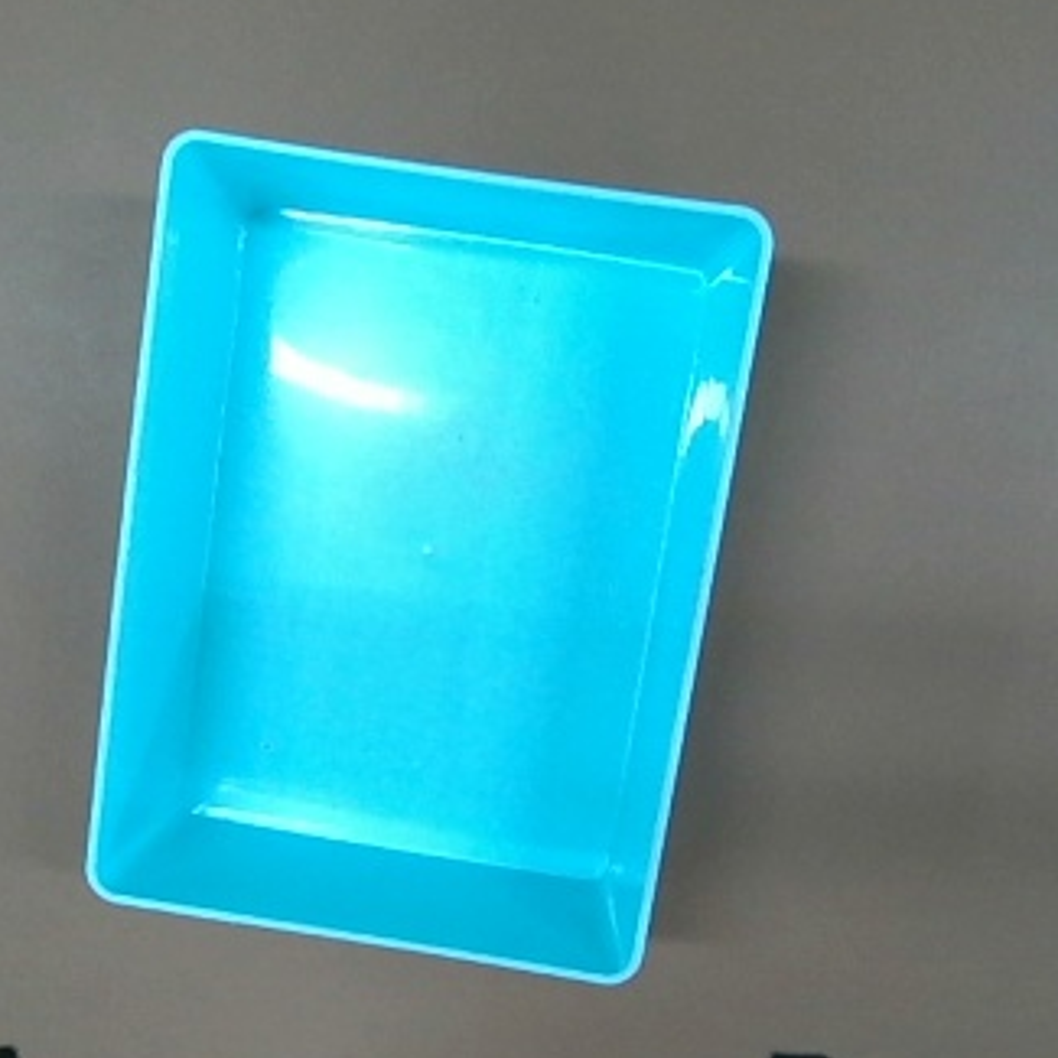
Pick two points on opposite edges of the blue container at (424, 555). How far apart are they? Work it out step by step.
Actual size ≈ 24.6 cm
Edges: (125, 519), (708, 600)
Size in pixels = √((708 - 125)² + (600 - 519)²) = 589 px
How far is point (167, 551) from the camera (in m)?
0.562
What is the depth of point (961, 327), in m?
0.583
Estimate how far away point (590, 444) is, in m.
0.599
